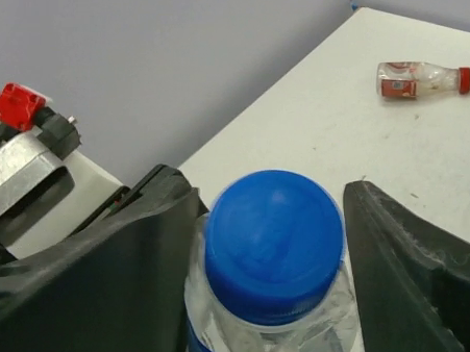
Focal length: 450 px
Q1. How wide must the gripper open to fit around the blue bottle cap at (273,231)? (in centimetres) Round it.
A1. 3 centimetres.

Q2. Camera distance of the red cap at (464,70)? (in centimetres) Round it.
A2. 72 centimetres.

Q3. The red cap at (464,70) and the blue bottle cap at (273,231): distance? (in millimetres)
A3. 684 millimetres.

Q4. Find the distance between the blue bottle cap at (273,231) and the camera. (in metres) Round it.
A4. 0.11 metres.

